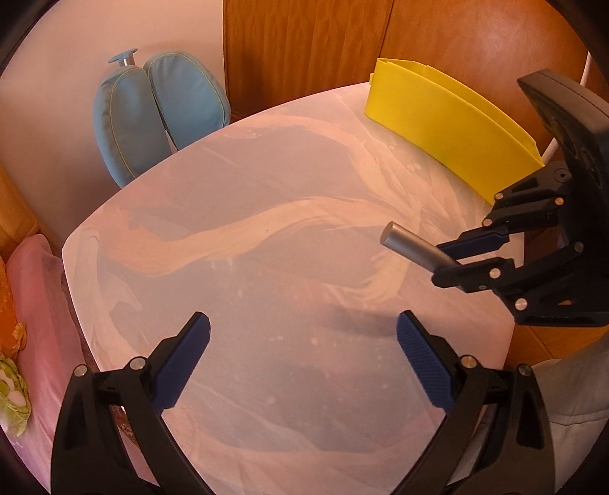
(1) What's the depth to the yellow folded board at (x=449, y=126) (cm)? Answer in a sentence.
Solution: Its depth is about 26.9 cm.
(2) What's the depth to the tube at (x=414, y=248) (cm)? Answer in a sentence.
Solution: Its depth is about 13.7 cm.
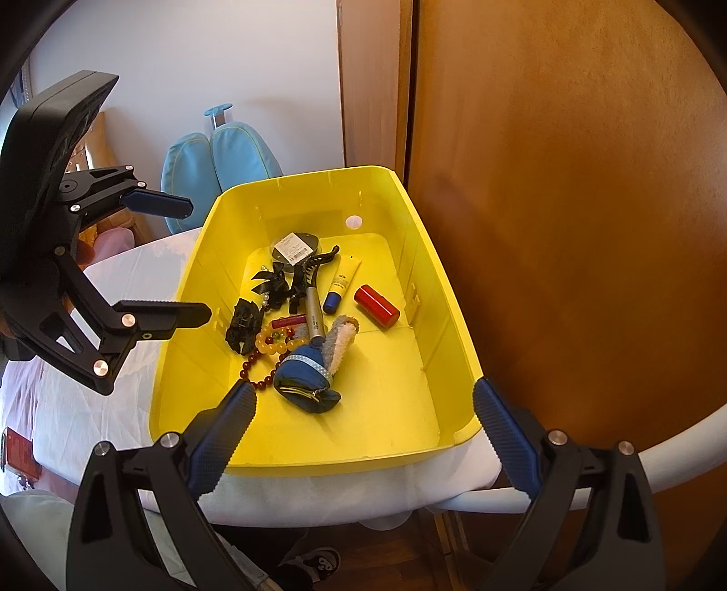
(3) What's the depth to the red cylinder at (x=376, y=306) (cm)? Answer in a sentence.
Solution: Its depth is about 31.2 cm.
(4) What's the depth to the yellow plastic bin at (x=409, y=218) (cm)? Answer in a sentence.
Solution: Its depth is about 27.6 cm.
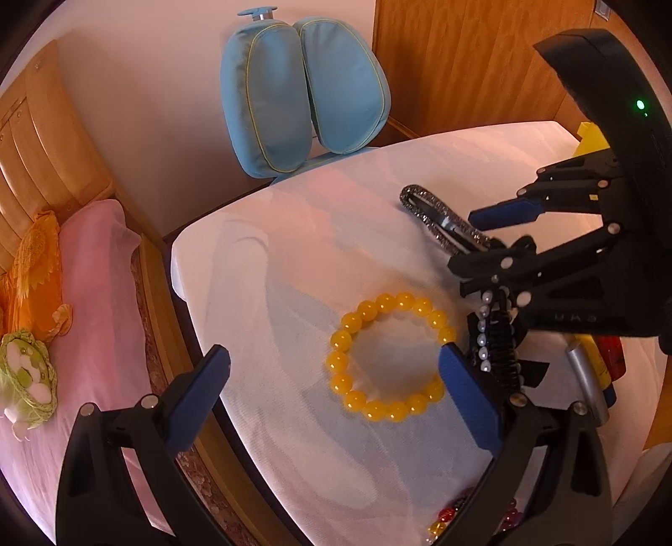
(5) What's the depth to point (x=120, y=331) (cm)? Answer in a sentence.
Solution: Its depth is about 38.9 cm.
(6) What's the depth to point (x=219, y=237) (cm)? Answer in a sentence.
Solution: Its depth is about 17.3 cm.
